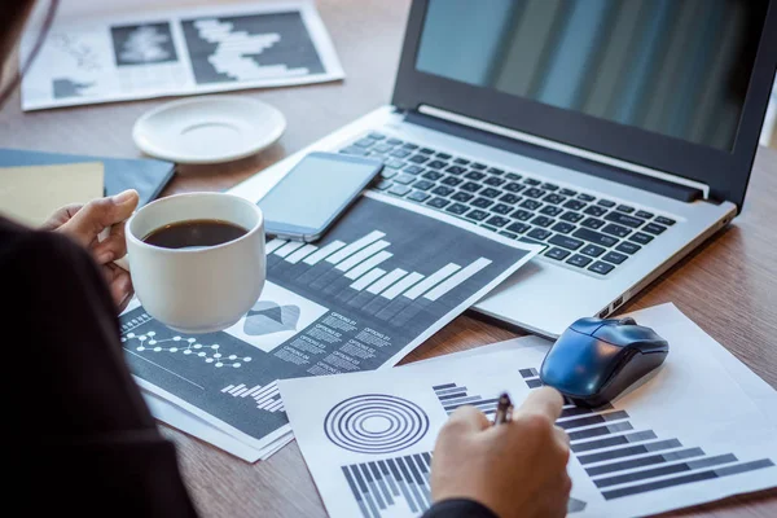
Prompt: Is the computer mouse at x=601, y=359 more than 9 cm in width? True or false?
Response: false

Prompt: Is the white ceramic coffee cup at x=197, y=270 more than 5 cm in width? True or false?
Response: true

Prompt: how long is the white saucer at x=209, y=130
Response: about 13.0 cm

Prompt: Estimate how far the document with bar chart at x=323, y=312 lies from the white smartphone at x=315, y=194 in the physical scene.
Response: about 14.9 cm

